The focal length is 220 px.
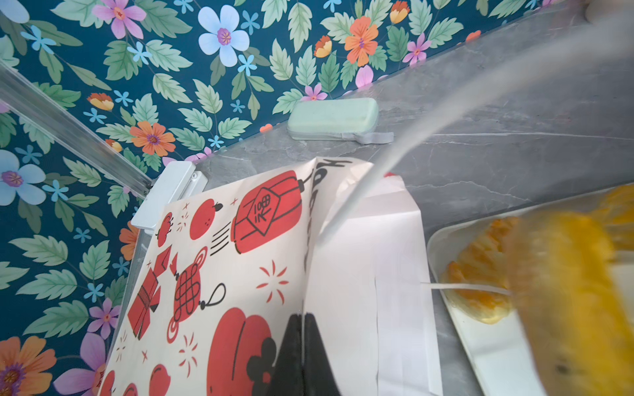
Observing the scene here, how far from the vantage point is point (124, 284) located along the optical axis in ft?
1.510

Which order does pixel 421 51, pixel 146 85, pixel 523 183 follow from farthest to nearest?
pixel 421 51, pixel 146 85, pixel 523 183

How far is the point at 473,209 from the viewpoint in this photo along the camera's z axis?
292mm

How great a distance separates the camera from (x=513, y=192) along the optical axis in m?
0.288

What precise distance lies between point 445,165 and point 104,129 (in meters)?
0.651

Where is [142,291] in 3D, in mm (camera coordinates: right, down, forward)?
(-159, 83, 218)

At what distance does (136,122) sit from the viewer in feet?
1.528

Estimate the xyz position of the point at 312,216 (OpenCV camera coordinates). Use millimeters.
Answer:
(4, 8, 123)

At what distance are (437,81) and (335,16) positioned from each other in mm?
228

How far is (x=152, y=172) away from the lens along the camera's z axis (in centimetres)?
56.1

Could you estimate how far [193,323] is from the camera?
147mm

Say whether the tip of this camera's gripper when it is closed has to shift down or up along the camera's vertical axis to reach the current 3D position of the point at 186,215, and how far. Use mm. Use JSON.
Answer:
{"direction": "up", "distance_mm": 37}

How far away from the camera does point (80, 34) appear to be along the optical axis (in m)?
0.351

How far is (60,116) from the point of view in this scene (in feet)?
1.357

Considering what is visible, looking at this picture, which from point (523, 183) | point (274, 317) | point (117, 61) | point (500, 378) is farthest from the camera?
point (117, 61)

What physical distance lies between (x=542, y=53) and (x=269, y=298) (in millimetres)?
589

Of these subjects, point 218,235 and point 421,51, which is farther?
point 421,51

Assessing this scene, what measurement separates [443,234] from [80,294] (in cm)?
58.3

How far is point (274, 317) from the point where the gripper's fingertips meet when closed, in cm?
2.3

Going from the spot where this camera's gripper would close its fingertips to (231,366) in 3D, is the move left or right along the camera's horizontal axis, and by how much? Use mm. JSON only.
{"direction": "left", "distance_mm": 37}

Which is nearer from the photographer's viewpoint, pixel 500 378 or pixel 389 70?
pixel 500 378

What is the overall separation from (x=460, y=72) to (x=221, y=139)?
524 mm

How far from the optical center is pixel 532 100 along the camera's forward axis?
0.350 m

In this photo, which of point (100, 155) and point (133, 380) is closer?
point (133, 380)

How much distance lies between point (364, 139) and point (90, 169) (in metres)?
0.568

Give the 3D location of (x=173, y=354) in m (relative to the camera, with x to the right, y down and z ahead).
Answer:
(-0.088, 0.096, 0.148)

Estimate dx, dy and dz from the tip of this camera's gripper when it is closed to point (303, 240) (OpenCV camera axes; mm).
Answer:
(0, -30, 30)
